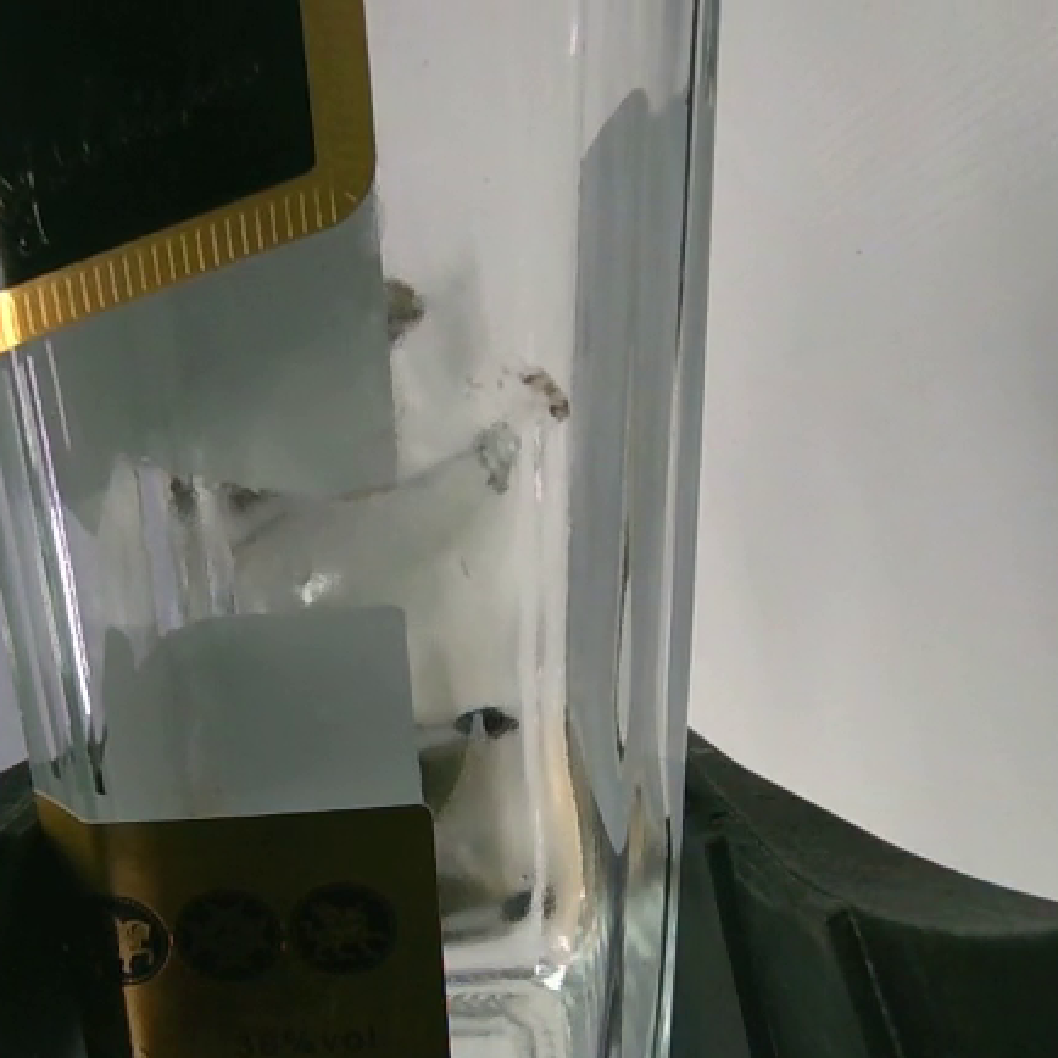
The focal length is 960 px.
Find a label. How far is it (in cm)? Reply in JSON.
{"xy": [266, 1000], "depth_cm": 8.7}
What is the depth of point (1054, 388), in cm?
23.8
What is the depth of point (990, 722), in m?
0.260
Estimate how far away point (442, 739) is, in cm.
8.4
